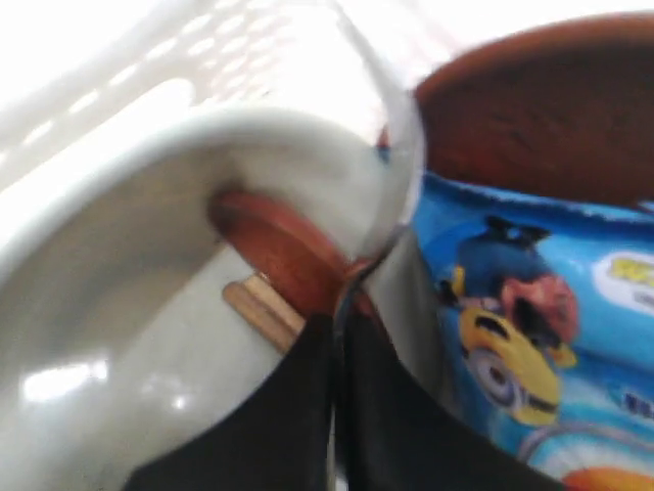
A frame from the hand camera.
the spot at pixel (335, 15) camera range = 19.3 cm
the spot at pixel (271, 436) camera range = 6.7 cm
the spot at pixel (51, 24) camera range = 17.4 cm
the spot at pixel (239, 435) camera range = 6.7 cm
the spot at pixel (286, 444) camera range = 6.5 cm
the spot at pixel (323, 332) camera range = 10.5 cm
